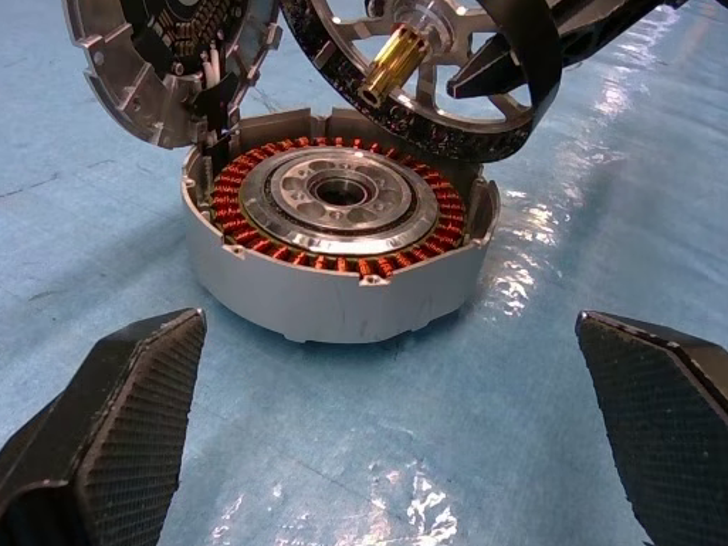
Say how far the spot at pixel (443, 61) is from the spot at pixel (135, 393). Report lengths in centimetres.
13.0
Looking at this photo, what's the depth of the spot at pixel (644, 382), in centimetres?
8.3
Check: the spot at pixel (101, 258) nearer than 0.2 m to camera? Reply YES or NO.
YES
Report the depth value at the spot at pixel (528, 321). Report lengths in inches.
7.0
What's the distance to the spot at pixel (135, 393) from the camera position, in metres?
0.071
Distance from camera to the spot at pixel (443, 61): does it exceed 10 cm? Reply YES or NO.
YES
